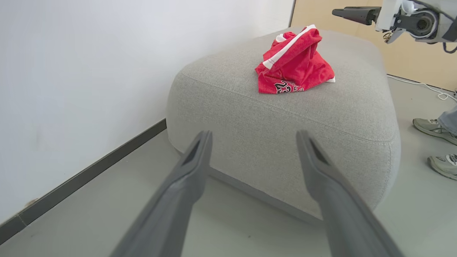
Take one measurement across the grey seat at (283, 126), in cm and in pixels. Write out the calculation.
True size ≈ 56.1 cm
Opposite edges: (173, 147), (394, 107)
Size in pixels = sqrt((394 - 173)^2 + (147 - 107)^2) = 225 px
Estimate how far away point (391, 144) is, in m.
0.396
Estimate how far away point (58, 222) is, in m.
0.483
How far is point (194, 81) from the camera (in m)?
0.498
